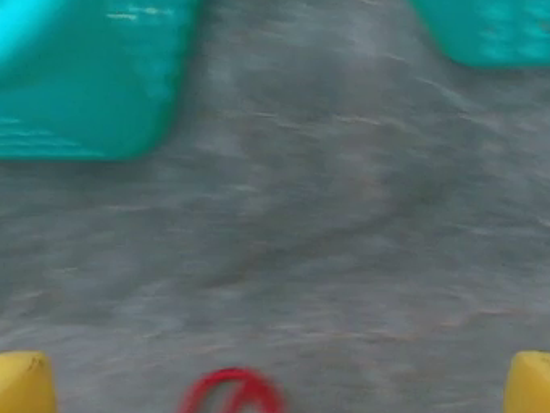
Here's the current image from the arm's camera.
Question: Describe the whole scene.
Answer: A grey, streaky surface fills most of the view, with parts of two teal plastic objects at the top left and top right. A curved red object pokes in at the bottom edge, and yellow gripper tips show in both bottom corners.

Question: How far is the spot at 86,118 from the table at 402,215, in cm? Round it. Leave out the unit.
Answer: 10

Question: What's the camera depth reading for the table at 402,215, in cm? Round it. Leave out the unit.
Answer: 19

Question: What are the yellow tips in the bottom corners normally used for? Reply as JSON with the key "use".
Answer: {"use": "gripping and picking up objects"}

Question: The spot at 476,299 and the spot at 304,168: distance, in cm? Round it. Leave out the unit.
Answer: 7

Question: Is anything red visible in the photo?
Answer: Yes, at the bottom edge.

